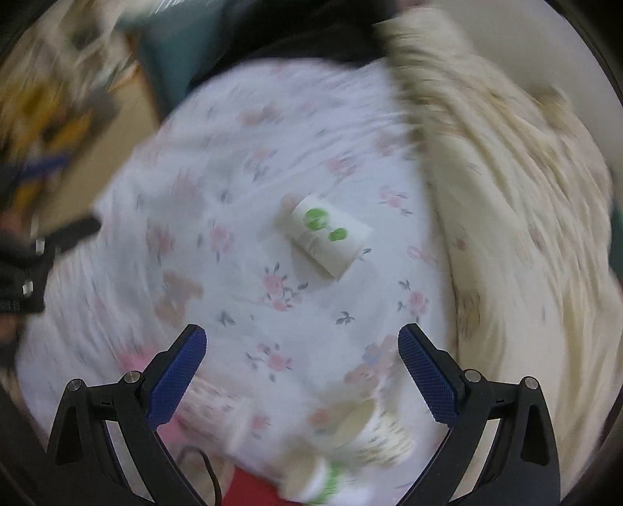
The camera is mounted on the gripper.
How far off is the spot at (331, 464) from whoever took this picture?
0.177 m

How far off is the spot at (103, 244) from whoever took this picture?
0.241 m

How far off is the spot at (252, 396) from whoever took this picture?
0.229 m

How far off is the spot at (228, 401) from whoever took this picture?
0.177 m

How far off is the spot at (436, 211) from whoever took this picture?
0.314 m

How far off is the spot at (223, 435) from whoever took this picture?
0.189 m

